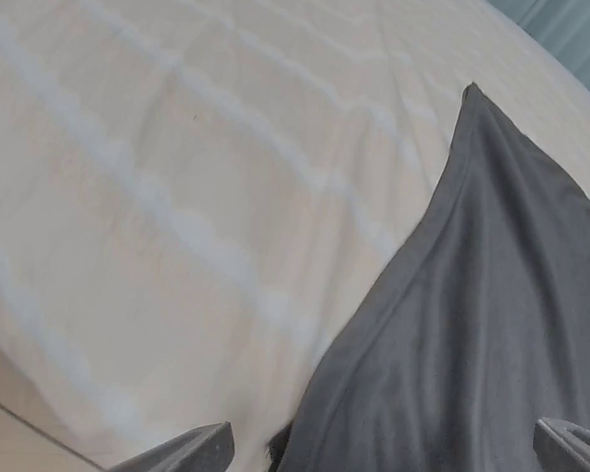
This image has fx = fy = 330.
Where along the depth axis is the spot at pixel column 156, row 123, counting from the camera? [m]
0.180 m
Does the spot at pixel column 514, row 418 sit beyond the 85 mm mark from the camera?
yes
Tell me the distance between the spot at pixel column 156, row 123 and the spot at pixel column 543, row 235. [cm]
28.6 cm
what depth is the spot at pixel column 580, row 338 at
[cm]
17.0 cm
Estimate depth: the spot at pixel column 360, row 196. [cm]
18.8 cm
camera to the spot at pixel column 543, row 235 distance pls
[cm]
21.9 cm
